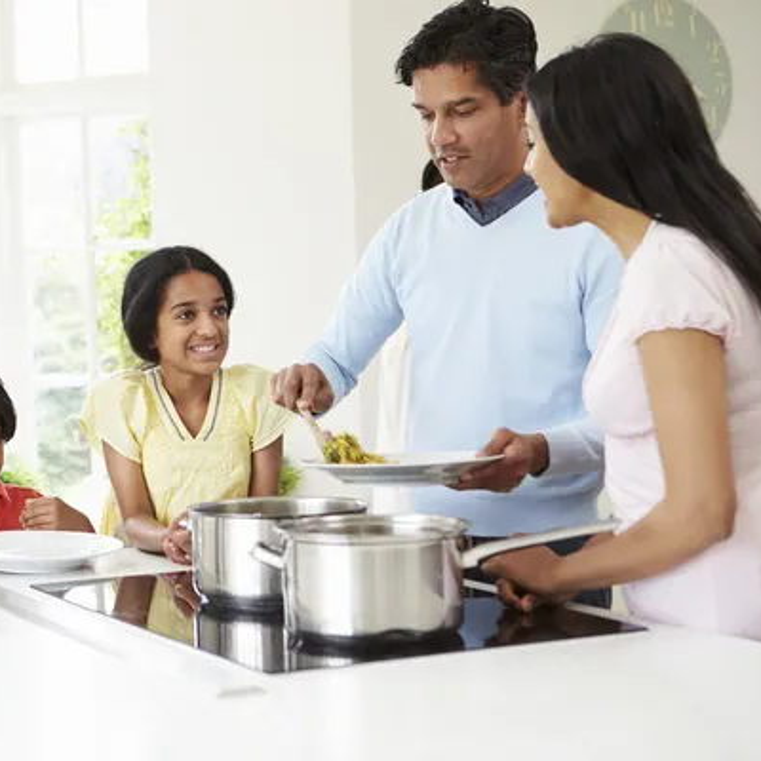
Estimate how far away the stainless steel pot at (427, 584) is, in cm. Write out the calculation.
Edge pixels: (275, 532), (609, 532)
Actual size ≈ 36.0 cm
Apparent size = 609 − 275 = 334 px
Focal length ≈ 1510 px
Distance = focal length × actual size / apparent size = 1510 × 36.0 / 334 = 162.8 cm
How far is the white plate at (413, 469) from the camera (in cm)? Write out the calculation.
Edge pixels: (300, 462), (501, 457)
Actual size ≈ 26.7 cm
Apparent size = √((501 − 300)² + (462 − 457)²) = 201 px
Distance = focal length × actual size / apparent size = 1510 × 26.7 / 201 = 200.6 cm
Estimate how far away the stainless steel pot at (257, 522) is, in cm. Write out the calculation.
Edge pixels: (186, 520), (366, 510)
Actual size ≈ 22.4 cm
Apparent size = √((366 − 186)² + (520 − 510)²) = 180 px
Distance = focal length × actual size / apparent size = 1510 × 22.4 / 180 = 187.9 cm
